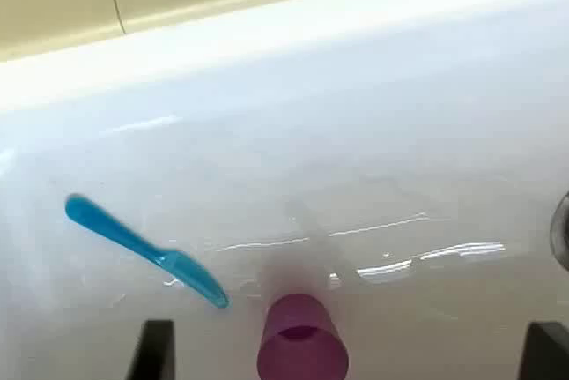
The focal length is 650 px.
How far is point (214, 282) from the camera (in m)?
0.60
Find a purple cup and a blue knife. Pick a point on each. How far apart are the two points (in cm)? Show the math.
Purple cup: at (303, 343), depth ≈ 55.0 cm
Blue knife: at (143, 250), depth ≈ 59.1 cm
Gap in the image plane ≈ 16.3 cm
Depth gap = 59.1 − 55.0 = 4.1 cm
Straight-line distance = √(gap in the image plane² + depth gap²) = √(16.3² + 4.1²) = 16.8 cm
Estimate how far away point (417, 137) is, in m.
0.54
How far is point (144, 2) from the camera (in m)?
0.33
